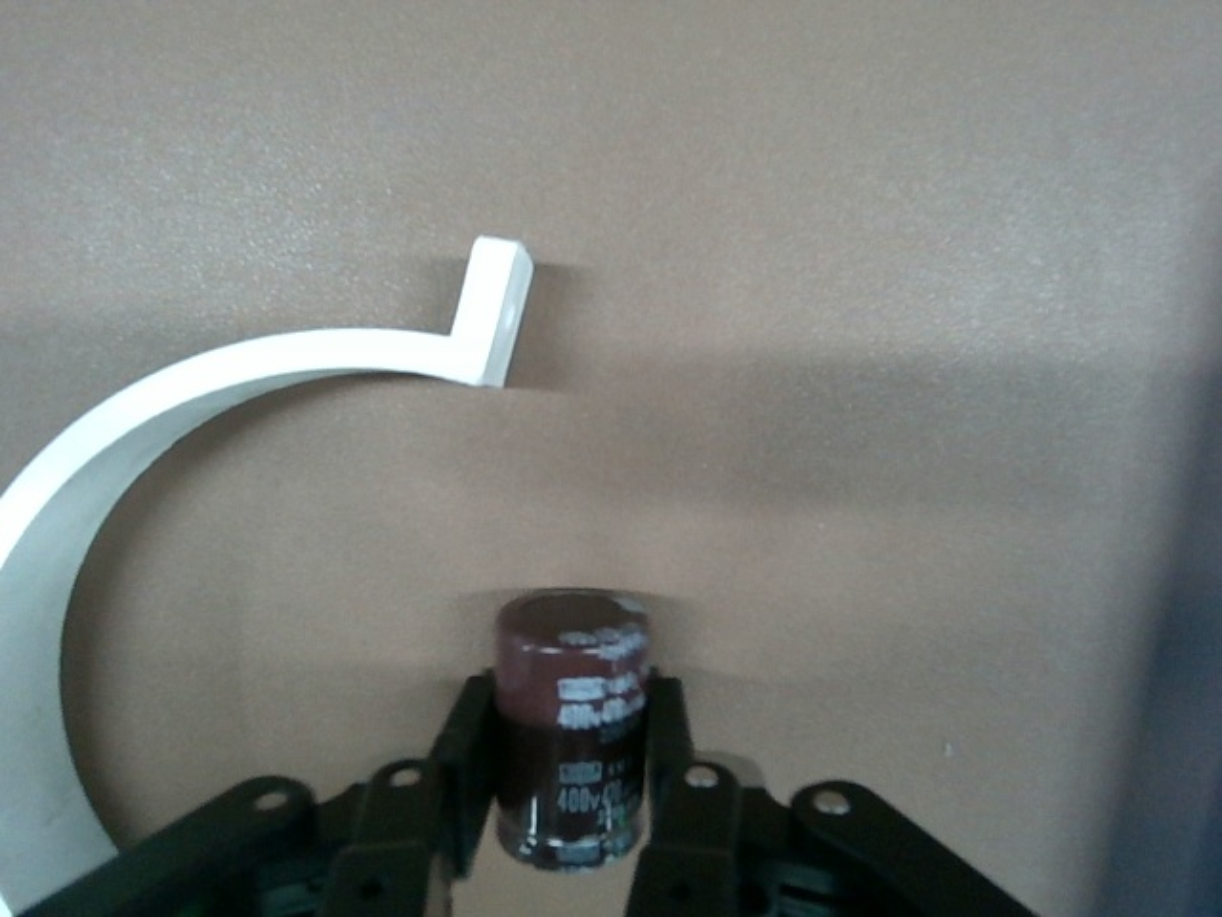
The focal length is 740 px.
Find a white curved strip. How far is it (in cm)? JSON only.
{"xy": [58, 505], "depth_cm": 13.0}
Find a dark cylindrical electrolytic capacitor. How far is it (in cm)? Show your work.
Location: (569, 644)
Edge pixels: (570, 591), (570, 870)
Span in the image = 870 - 591 = 279 px
True span ≈ 5.2 cm
Distance from the camera = focal length · true span / span in the image = 740 · 5.2 / 279 = 13.8 cm
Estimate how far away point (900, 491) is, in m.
0.15
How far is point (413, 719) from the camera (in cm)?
16.2
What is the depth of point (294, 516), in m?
0.15
